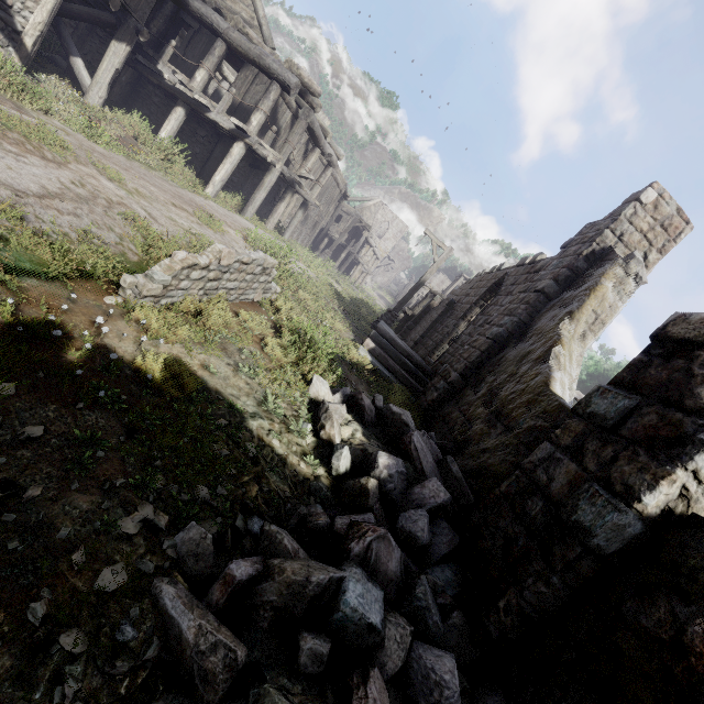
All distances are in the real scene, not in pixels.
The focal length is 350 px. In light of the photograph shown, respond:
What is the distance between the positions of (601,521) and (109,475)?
3646 mm

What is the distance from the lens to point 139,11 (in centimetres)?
968

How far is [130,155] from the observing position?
9.23 m

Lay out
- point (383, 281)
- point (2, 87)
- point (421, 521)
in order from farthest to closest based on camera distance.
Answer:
point (383, 281) → point (2, 87) → point (421, 521)

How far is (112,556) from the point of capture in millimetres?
2098

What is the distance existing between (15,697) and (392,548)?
2275 millimetres

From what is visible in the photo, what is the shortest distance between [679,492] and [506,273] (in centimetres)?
1111

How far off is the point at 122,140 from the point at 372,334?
901cm

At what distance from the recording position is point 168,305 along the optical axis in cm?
456

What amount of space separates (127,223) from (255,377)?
10.0 ft

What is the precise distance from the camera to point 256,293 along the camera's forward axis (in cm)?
682

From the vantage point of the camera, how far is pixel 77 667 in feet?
5.48

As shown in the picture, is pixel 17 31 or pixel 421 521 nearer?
pixel 421 521

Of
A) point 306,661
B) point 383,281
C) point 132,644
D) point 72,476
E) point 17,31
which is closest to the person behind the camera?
point 132,644

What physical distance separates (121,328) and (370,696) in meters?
3.71

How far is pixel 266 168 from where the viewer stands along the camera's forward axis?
15.6 metres

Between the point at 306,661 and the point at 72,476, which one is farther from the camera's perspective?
the point at 72,476

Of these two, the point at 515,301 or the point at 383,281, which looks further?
the point at 383,281

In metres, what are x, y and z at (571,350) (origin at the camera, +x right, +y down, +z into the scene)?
(3.88, -0.03, 6.23)

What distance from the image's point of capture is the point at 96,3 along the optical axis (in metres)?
11.3

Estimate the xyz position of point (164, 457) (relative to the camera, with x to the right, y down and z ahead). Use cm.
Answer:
(-152, 85, 285)

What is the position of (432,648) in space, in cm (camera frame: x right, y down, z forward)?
(57, 209, 248)

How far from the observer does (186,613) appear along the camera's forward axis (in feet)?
6.55
